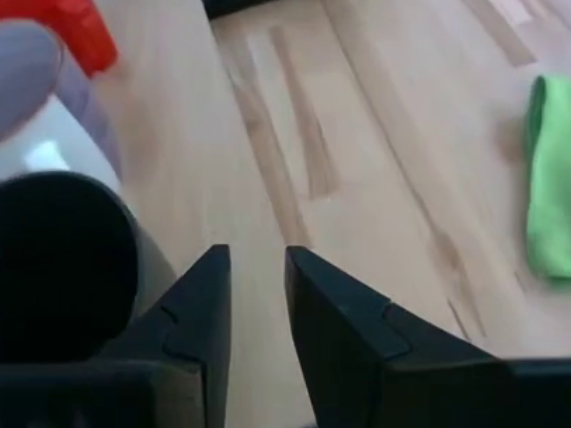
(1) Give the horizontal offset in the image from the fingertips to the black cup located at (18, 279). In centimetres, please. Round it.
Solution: left 8 centimetres
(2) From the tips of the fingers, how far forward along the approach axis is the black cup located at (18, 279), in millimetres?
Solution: 41 millimetres
